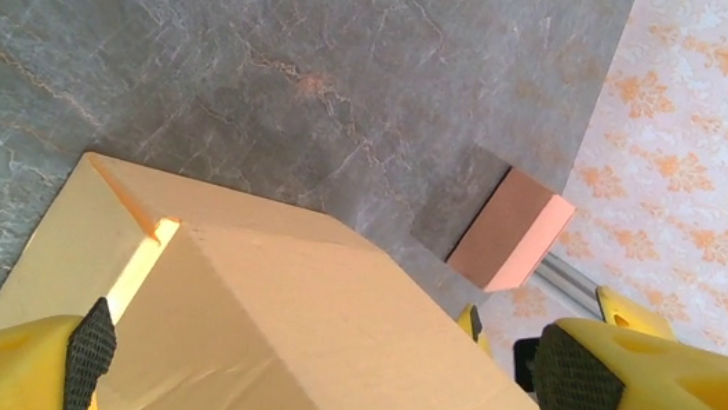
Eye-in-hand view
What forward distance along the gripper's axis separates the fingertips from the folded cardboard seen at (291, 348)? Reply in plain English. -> That'd be 0.7 inches.
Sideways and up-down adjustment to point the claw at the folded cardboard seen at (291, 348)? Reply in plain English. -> Correction is 0.2 inches to the left and 0.9 inches down.
